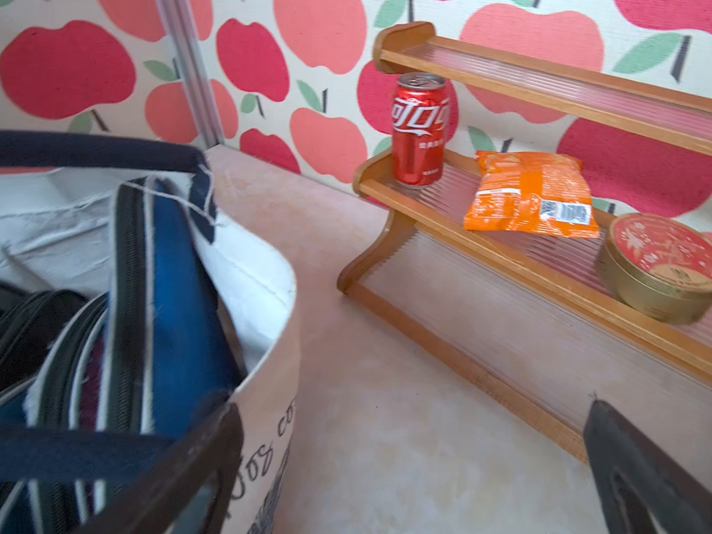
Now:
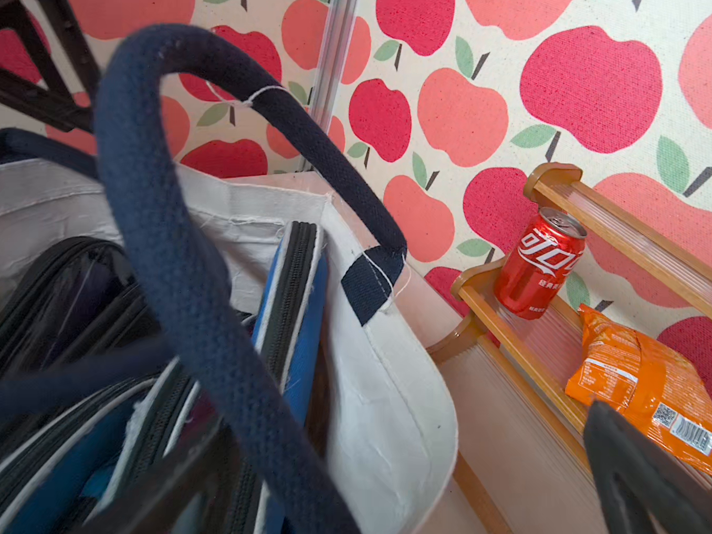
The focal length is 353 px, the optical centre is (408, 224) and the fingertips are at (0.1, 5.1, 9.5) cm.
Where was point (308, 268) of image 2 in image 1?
[142, 215]
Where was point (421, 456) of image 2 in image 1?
[285, 317]
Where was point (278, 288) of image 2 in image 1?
[116, 242]
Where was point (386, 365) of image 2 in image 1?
[240, 267]
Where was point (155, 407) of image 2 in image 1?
[45, 377]
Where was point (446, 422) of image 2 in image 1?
[292, 285]
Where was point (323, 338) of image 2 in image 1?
[202, 272]
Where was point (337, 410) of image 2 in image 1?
[231, 318]
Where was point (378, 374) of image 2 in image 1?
[238, 277]
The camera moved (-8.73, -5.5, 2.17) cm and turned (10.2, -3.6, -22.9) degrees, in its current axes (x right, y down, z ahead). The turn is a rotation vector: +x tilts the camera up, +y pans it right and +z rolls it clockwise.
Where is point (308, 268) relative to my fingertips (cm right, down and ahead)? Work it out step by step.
Match in image 1: (142, 215)
Lens distortion: small
With the camera's turn undone = (142, 215) rotated by (-10.2, 3.6, 22.9) degrees = (189, 182)
Shift in x = 189 − 308 = -119 px
Pixels from centre = 189 − 408 = -219 px
Depth = (focal length × move right − pixels from centre × move ahead) / shift = (353 × (-8.73) − (-219) × 2.17) / (-119) = (-3081.69 − (-475.23)) / (-119) = -2606.46 / (-119) = 21.9 cm
Right of the camera ≈ -6.2 cm
Down from the camera ≈ 2.5 cm
Offset = (right, down, depth) − fingertips = (-6.2, 2.5, 21.9) − (0.1, 5.1, 9.5) = (-6.3, -2.6, 12.4) cm
Is that point where the fingertips would close? no
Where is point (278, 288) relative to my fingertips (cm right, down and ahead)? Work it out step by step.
Match in image 1: (116, 242)
Lens distortion: small
With the camera's turn undone = (116, 242) rotated by (-10.2, 3.6, 22.9) degrees = (155, 196)
Shift in x = 155 − 278 = -123 px
Pixels from centre = 155 − 408 = -253 px
Depth = (focal length × move right − pixels from centre × move ahead) / shift = (353 × (-8.73) − (-253) × 2.17) / (-123) = (-3081.69 − (-549.01)) / (-123) = -2532.68 / (-123) = 20.6 cm
Right of the camera ≈ -7.7 cm
Down from the camera ≈ 3.4 cm
Offset = (right, down, depth) − fingertips = (-7.7, 3.4, 20.6) − (0.1, 5.1, 9.5) = (-7.8, -1.7, 11.1) cm
Is that point where the fingertips would close? no
